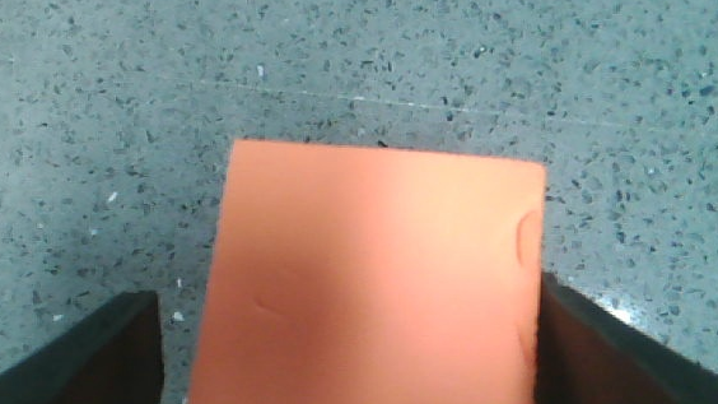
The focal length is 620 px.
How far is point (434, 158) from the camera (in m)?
0.118
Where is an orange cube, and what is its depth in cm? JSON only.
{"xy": [367, 339], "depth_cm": 11.2}
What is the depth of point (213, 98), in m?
0.193
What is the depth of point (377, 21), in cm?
19.2
